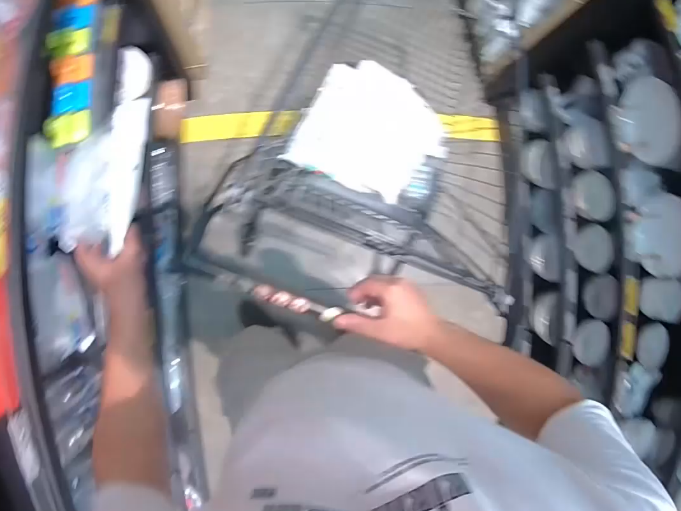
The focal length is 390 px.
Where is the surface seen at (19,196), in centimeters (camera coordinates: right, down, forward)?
(-39.8, -8.3, 36.7)

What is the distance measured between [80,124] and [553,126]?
1349 mm

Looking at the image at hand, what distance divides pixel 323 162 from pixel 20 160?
0.696m

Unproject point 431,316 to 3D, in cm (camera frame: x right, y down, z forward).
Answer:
(11.4, 7.4, 47.3)

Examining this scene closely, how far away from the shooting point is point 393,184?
0.982 m

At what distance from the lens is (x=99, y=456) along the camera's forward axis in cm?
32.8

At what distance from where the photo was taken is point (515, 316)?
4.813ft

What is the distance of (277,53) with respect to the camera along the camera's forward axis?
1.384 m

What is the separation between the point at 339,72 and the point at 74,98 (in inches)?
25.53

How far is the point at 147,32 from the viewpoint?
2.776 feet

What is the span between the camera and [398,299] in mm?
479

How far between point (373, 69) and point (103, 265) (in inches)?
33.01

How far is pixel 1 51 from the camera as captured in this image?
1.014 feet

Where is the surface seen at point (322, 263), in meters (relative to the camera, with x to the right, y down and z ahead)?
(-0.060, 0.029, 1.338)

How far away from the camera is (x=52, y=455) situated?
37.0 centimetres

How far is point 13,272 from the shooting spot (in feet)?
1.168
